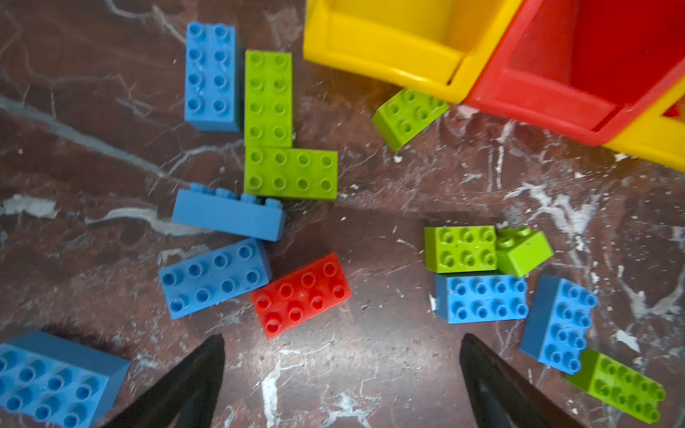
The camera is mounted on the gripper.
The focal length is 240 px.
Working up from the photo's lower edge, would the lime green lego at (412, 109) be met sooner than the red lego at (296, 297)? -> no
Suppose the right side of the image were blacked out. Would the part of the red container at (586, 60) be hidden? -> yes
